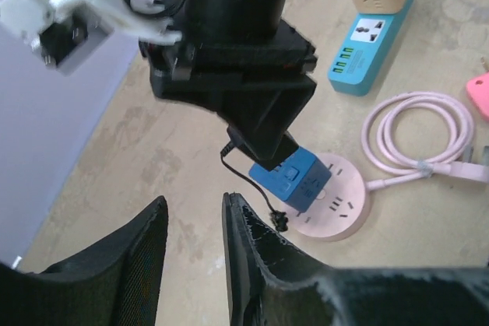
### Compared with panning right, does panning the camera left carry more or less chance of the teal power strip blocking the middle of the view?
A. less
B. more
A. less

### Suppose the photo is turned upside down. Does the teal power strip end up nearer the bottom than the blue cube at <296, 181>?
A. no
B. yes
B. yes

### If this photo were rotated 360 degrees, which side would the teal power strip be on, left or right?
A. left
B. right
B. right

